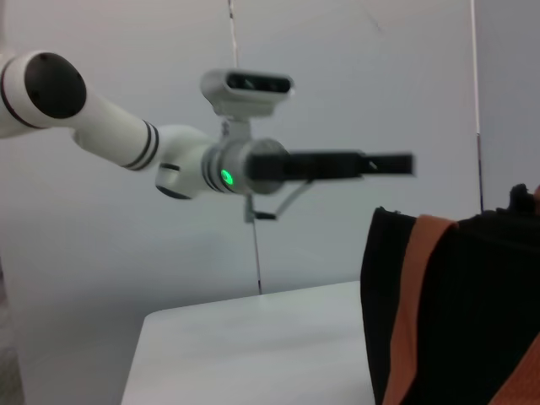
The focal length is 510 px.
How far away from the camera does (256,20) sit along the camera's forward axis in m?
0.797

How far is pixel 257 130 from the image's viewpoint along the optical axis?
32.31 inches

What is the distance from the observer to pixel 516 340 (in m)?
0.269

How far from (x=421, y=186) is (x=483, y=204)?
0.118 meters

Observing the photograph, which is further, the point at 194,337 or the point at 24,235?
the point at 24,235

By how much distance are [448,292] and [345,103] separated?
58.1cm

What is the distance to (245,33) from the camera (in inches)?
31.39

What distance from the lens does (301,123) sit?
0.831 m

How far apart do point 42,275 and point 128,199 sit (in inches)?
6.95

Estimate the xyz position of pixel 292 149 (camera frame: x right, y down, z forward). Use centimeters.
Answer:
(2.7, -8.9, 83.3)

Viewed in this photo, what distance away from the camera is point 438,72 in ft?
2.802

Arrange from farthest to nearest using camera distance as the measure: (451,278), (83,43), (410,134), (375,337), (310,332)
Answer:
(410,134) > (83,43) > (310,332) > (375,337) > (451,278)

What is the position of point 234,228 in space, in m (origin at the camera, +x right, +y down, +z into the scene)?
(-0.069, 0.040, 0.838)

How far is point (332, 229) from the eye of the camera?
0.865m

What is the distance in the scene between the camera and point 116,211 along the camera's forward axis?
2.641 ft

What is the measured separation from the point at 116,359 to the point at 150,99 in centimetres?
42.1

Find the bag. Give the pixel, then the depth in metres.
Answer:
(456,321), 0.298 metres

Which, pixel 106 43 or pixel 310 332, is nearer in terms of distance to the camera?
pixel 310 332
